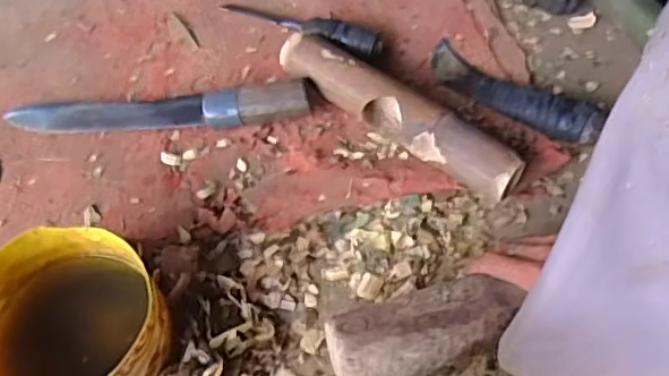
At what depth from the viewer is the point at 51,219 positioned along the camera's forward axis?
2.124 feet

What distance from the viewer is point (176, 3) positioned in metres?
0.776

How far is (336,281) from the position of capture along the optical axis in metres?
0.609

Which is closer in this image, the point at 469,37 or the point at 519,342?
the point at 519,342

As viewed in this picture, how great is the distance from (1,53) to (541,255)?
0.621m

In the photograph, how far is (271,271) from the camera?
611 millimetres

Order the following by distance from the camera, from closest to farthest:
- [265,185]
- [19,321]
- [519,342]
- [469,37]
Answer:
1. [519,342]
2. [19,321]
3. [265,185]
4. [469,37]

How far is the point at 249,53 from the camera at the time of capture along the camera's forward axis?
2.403 feet

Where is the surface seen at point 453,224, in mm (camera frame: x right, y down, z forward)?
(116, 36, 624)

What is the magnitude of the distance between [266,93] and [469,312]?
0.294 metres

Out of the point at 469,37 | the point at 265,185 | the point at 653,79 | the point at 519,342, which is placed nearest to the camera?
the point at 653,79

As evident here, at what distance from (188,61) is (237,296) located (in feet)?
0.930

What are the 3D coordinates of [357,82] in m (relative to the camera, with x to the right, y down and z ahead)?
(0.023, -0.105, 0.642)

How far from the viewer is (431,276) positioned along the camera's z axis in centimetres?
60.2

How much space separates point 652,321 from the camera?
28.8cm

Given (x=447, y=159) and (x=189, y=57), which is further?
(x=189, y=57)

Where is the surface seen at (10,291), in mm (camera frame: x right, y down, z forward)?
(-275, 88, 563)

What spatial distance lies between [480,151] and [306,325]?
23.0 cm

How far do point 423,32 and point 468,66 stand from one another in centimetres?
6.8

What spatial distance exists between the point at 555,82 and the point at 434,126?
0.176 m

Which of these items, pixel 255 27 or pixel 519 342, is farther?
pixel 255 27

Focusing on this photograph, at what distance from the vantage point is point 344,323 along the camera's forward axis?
1.723 ft

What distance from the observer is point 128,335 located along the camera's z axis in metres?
0.562
